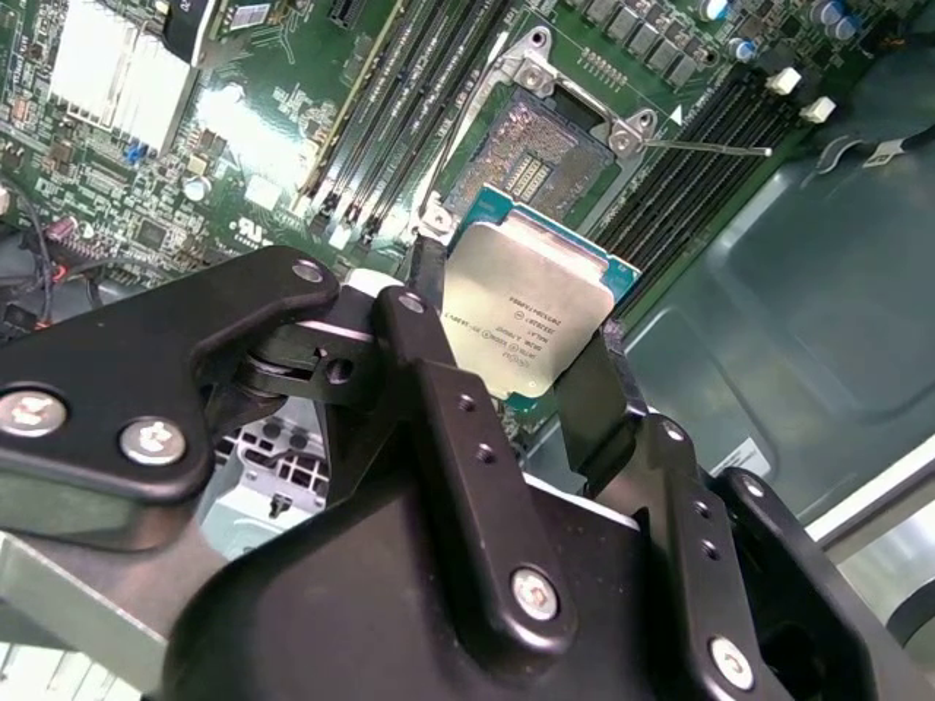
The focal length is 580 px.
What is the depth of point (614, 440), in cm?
12.5
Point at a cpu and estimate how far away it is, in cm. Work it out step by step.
Position in the image: (533, 308)
Opposite edges: (445, 261), (585, 343)
Apparent size = √((585 − 445)² + (343 − 261)²) = 162 px
Actual size ≈ 4.2 cm
Depth = focal length × actual size ÷ apparent size = 580 × 4.2 ÷ 162 = 15.0 cm
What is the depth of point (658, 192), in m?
0.257
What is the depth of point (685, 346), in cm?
25.6
